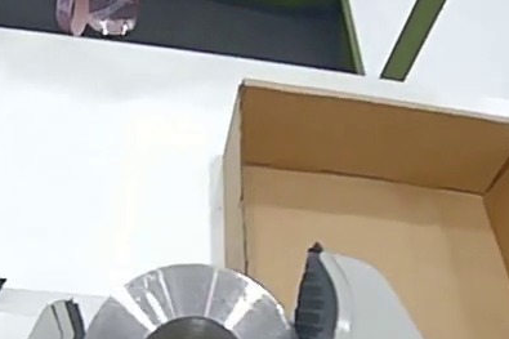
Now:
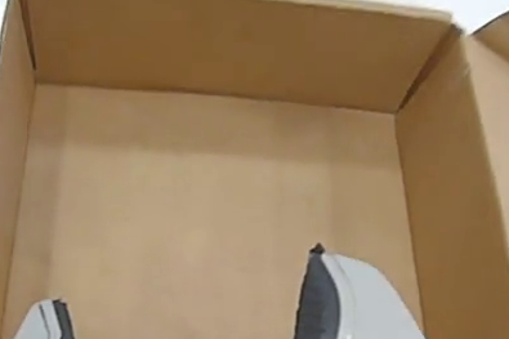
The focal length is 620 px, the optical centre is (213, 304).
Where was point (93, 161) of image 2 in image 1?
[275, 217]
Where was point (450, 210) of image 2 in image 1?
out of view
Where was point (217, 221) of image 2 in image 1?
[369, 261]
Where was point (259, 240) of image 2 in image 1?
[401, 275]
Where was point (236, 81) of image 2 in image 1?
[372, 167]
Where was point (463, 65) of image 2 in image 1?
out of view
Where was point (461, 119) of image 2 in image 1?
out of view
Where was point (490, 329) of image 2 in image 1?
out of view
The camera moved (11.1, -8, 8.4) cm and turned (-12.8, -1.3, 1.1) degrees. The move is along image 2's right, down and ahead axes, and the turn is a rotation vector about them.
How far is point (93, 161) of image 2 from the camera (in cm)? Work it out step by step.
In image 1: (275, 217)
Lens distortion: small
Without the rotation = (275, 217) rotated by (12.8, 1.3, -1.1) degrees = (290, 67)
Disparity in x = 290 - 93 = 197 px
Pixels from centre = 290 - 213 = 77 px
Depth = (focal length · move right - pixels from centre · move ahead) / disparity = (620 · 11.1 - 77 · 8.4) / 197 = (6882 - 646.8) / 197 = 6235.2 / 197 = 31.7 cm
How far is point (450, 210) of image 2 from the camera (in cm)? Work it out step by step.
In image 1: out of view, so can't triangulate
Estimated depth ≈ 29.3 cm
